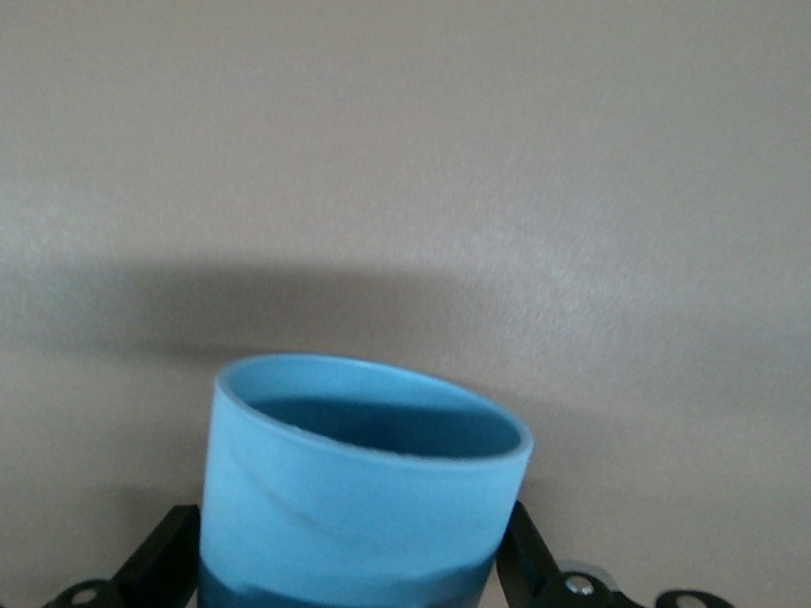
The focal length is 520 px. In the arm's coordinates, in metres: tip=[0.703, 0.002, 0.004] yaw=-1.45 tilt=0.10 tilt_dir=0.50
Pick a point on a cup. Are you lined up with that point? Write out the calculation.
Cup: pixel (361, 506)
Spot straight below the gripper: (349, 514)
Error right in the picture: about 0.009 m
Error up in the picture: about 0.027 m
Picture right, in the arm's axes = (cos(yaw), sin(yaw)) = (cos(-1.45), sin(-1.45)) = (0.121, -0.993)
Picture up, in the arm's axes = (-sin(yaw), cos(yaw)) = (0.993, 0.121)
Move = error right * picture right + error up * picture up = 0.009 * (0.121, -0.993) + 0.027 * (0.993, 0.121) = (0.028, -0.006) m
Goal = tip + move = (0.703, 0.002) + (0.028, -0.006) = (0.731, -0.004) m
Length of the move = sqrt(0.028^2 + (-0.006)^2) = 0.029 m
Lined up (within 0.02 m)? 0.029 >= 0.02, so no
